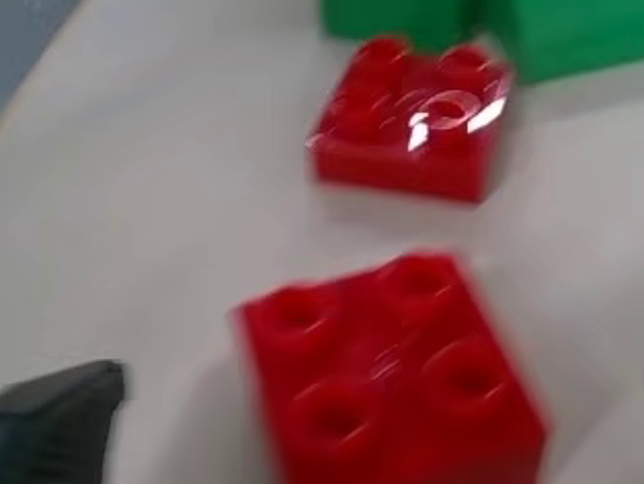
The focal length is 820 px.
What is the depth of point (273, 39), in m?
0.182
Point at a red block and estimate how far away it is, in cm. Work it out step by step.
Location: (392, 398)
Endpoints: (272, 440), (512, 363)
Apparent span = √((512 - 272)² + (440 - 363)²) = 252 px
Real span ≈ 3.0 cm
Distance = focal length × real span / apparent span = 820 × 3.0 / 252 = 9.8 cm
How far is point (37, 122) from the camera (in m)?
0.165
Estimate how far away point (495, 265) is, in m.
0.134
